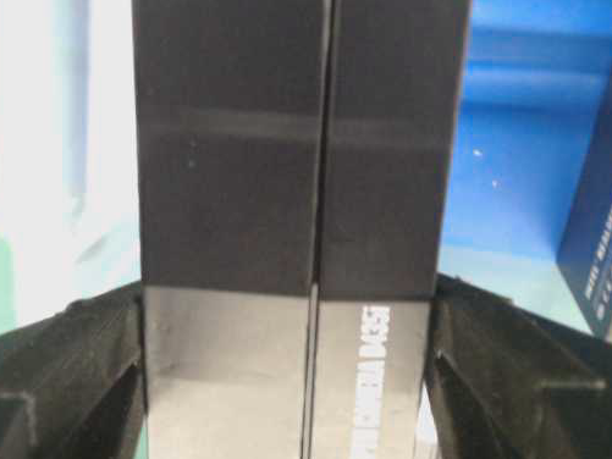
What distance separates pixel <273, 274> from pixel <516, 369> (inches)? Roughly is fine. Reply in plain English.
The distance from pixel <273, 274> to pixel <516, 369> is 2 inches.
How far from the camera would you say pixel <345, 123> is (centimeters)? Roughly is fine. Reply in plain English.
The z-distance from the camera to pixel <345, 123> is 12 centimeters.
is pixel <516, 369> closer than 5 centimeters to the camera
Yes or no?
no
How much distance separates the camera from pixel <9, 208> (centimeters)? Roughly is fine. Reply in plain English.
From the lens, pixel <9, 208> is about 27 centimeters away.
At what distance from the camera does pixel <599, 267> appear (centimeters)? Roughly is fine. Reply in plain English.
Pixel <599, 267> lies at roughly 32 centimeters from the camera.
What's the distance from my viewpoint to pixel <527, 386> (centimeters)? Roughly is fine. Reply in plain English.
Pixel <527, 386> has a depth from the camera of 10 centimeters.
